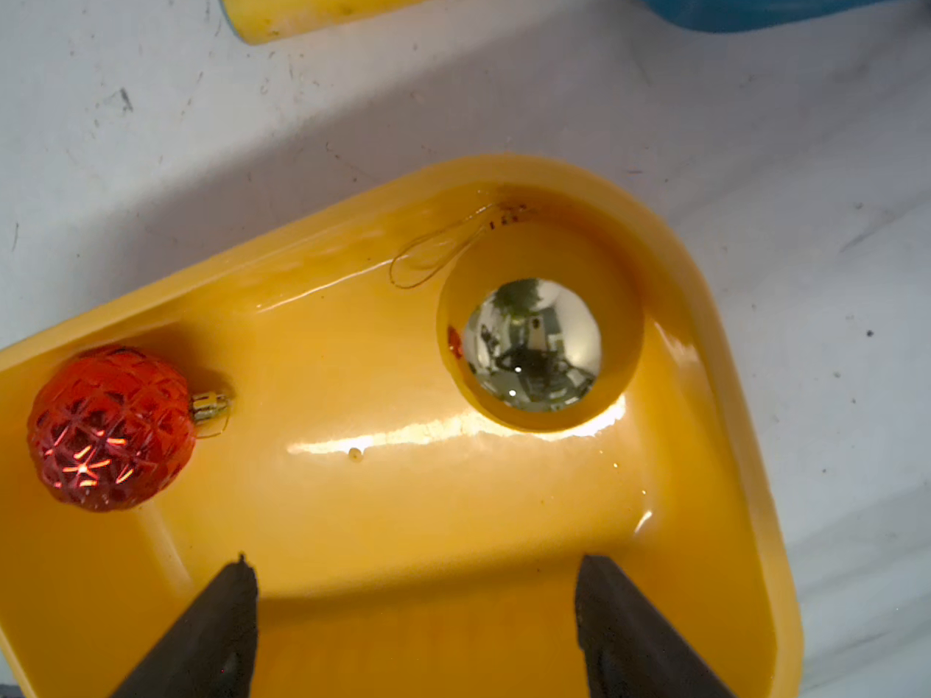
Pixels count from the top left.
### How far does the faceted red bauble near (111, 428) sit to either side of the jaws? A rough figure will do.
11 cm left.

### How far does the hand have to reach forward to get level with the faceted red bauble near (111, 428)? A rough figure will do.
Approximately 8 cm.

### distance from camera to the glossy yellow plastic tray near (403, 507)? A rough figure will do.
Approximately 20 cm.

